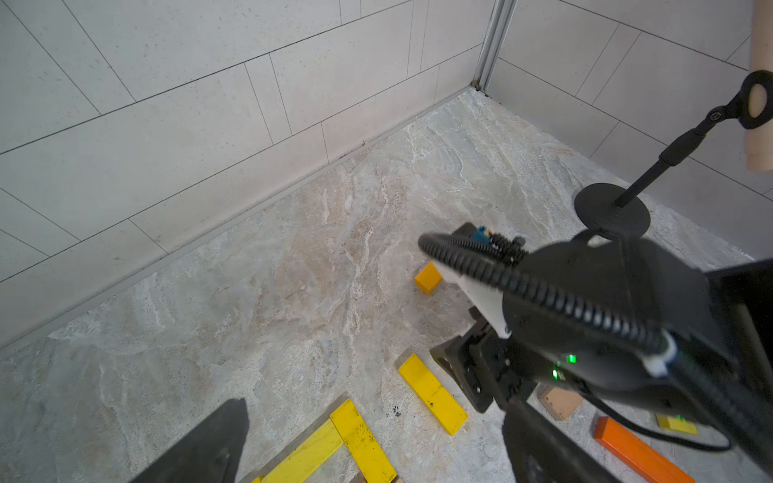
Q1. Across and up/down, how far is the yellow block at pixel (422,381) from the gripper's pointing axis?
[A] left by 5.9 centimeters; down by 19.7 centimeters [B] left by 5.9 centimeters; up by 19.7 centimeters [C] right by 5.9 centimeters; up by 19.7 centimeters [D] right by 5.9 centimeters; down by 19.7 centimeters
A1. [D]

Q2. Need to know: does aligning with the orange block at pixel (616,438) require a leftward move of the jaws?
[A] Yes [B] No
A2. [B]

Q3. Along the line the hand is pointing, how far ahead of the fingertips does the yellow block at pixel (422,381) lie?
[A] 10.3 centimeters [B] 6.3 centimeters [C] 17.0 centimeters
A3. [C]

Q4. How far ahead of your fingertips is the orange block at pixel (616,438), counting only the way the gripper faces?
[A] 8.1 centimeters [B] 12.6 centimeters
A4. [B]

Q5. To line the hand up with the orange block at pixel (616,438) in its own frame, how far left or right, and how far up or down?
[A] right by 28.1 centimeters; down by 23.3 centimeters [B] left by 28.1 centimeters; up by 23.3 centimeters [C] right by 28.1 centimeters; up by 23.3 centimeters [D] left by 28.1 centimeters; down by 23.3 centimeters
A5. [A]

